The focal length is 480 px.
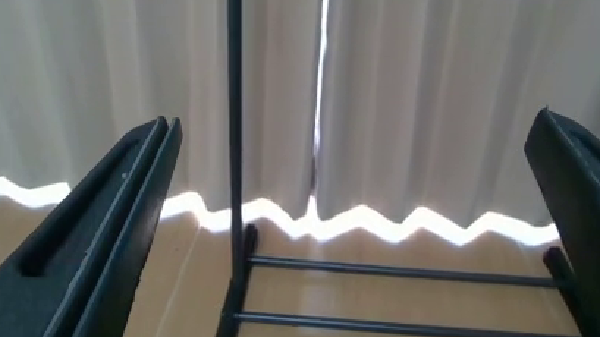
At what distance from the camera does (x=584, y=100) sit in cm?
101.0

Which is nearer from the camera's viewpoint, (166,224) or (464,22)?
(464,22)

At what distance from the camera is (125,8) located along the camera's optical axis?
99.8 centimetres

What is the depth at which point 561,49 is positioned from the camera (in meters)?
0.977

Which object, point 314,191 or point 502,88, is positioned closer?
point 502,88

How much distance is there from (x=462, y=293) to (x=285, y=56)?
0.646 m

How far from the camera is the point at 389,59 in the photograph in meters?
1.015

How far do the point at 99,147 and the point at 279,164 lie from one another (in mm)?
456

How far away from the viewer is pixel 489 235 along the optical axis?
1.207 metres

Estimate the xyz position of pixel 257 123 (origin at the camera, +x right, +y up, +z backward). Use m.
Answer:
(-0.102, 0.109, -1.146)

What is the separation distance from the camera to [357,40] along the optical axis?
3.275ft

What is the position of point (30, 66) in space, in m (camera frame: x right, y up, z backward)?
(-0.614, 0.234, -1.103)

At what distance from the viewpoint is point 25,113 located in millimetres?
1177

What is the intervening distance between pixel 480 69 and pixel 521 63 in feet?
0.283

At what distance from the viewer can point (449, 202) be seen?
3.886 feet

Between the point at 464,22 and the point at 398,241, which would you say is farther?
the point at 398,241

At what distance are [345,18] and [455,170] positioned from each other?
44.7 centimetres

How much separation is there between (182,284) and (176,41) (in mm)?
528

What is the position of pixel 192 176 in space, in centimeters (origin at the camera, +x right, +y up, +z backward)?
(-27.2, -1.7, -123.3)

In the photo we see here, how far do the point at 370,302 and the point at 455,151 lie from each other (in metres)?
0.394

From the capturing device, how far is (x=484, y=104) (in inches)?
40.28
